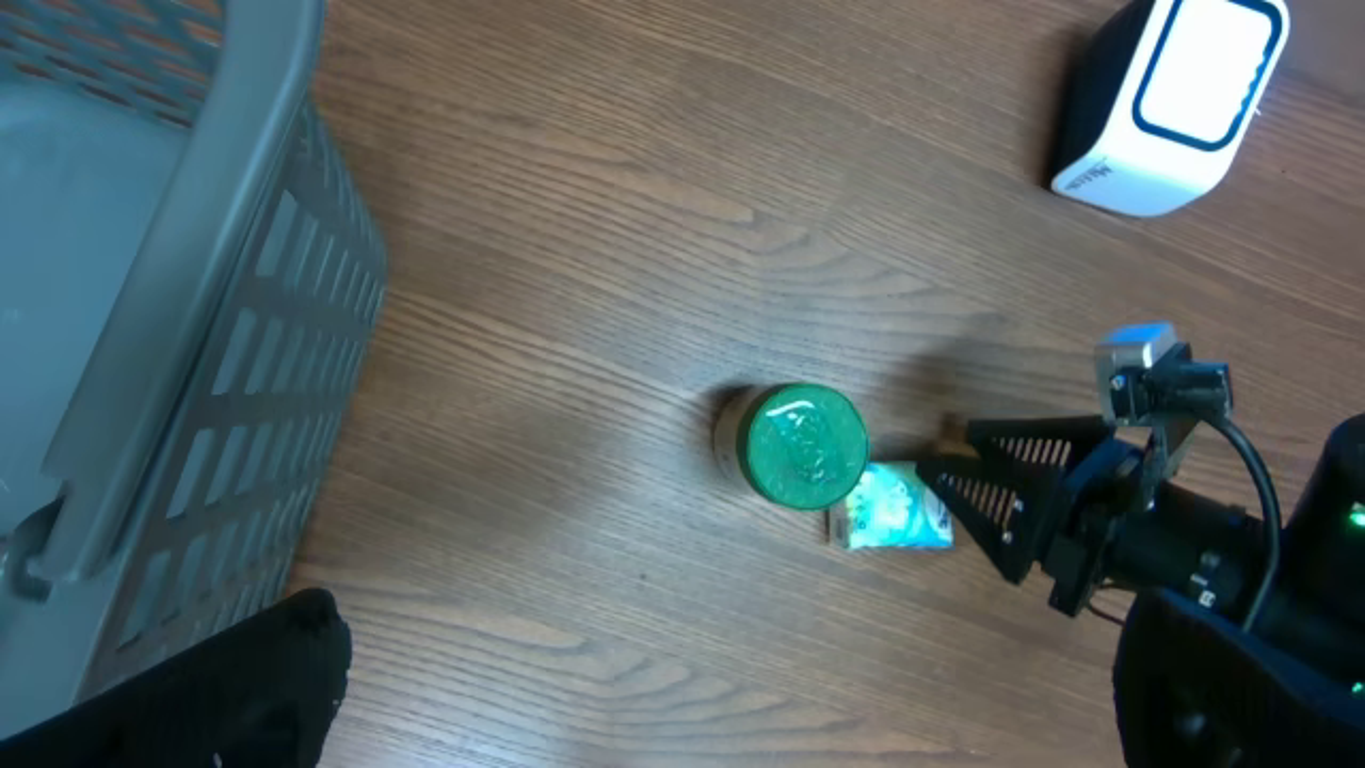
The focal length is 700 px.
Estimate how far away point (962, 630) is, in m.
0.453
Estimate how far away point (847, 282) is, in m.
0.449
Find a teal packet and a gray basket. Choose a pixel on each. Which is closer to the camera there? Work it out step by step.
Teal packet: pixel (892, 513), depth ≈ 41.6 cm
Gray basket: pixel (193, 257), depth ≈ 13.2 cm
Compare the depths: 13.2 < 41.6
Closer: gray basket
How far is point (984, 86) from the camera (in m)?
0.469
